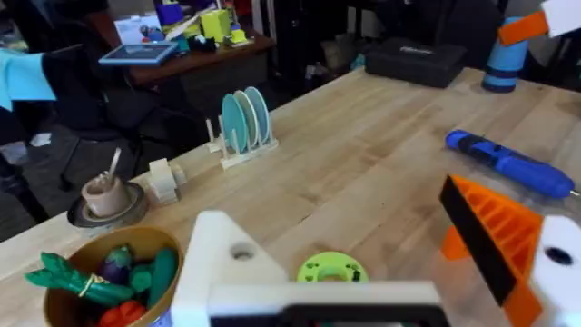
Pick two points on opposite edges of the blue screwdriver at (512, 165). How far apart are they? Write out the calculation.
True size: about 4.4 cm
Opposite edges: (507, 177), (518, 152)
Apparent size = sqrt((518 - 507)^2 + (177 - 152)^2) = 27 px
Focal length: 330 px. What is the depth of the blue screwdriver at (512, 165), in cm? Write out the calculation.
Distance from the camera = focal length * true size / apparent size = 330 * 4.4 / 27 = 53.8 cm
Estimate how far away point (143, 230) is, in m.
0.404
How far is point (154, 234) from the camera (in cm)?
40.5
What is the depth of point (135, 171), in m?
2.043
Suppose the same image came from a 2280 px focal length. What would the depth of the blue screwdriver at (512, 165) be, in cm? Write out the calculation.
Distance from the camera = focal length * true size / apparent size = 2280 * 4.4 / 27 = 371.6 cm
